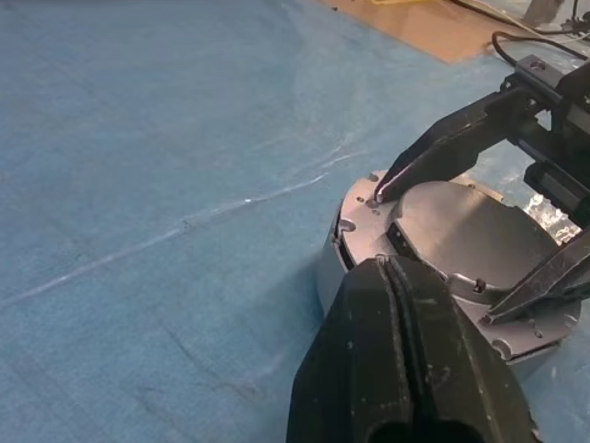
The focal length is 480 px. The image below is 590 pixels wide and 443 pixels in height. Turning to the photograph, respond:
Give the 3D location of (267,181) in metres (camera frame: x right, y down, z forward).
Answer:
(-0.014, -0.021, 0.255)

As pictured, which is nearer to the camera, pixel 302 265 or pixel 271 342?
pixel 271 342

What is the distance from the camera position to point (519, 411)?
5.9 centimetres

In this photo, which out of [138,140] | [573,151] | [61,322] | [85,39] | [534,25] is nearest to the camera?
[61,322]

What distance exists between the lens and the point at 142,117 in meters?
0.278

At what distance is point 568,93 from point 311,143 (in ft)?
0.509

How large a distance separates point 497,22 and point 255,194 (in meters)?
0.694

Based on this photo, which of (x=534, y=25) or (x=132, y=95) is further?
(x=534, y=25)

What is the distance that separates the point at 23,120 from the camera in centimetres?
25.2

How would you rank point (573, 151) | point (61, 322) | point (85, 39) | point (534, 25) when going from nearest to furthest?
point (61, 322) → point (573, 151) → point (85, 39) → point (534, 25)

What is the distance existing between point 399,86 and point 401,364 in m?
0.380

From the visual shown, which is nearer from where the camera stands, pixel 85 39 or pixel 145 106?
pixel 145 106

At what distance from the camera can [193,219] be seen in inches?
8.58

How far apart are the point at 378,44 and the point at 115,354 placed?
425mm

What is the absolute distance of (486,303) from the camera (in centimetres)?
15.5

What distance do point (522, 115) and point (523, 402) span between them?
161 millimetres

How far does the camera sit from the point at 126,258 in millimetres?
191

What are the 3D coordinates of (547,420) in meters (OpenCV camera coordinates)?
(0.095, 0.075, 0.170)

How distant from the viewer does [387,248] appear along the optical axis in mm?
168

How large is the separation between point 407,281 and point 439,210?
104mm

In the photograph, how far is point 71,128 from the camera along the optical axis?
0.254 metres

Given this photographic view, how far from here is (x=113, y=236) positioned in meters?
0.199

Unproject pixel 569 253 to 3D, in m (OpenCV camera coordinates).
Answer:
(0.091, 0.011, 0.151)
